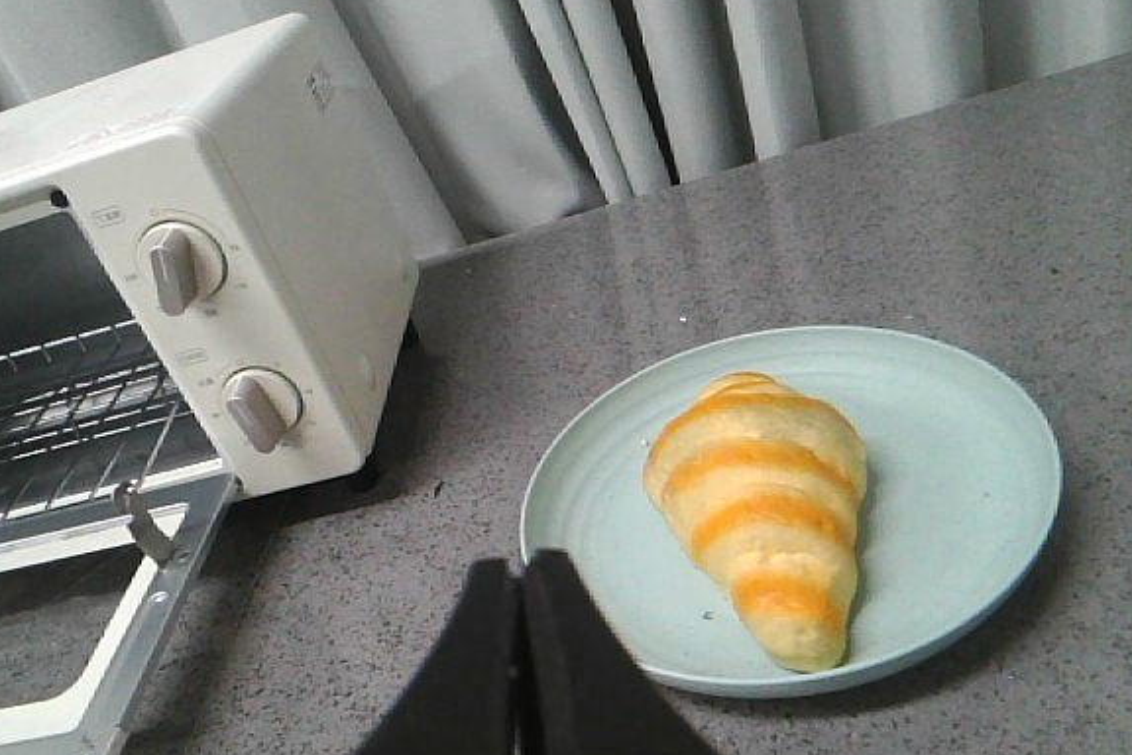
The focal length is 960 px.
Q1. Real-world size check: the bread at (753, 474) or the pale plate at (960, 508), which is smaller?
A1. The bread

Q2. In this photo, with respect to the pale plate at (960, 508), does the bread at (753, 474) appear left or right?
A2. Left

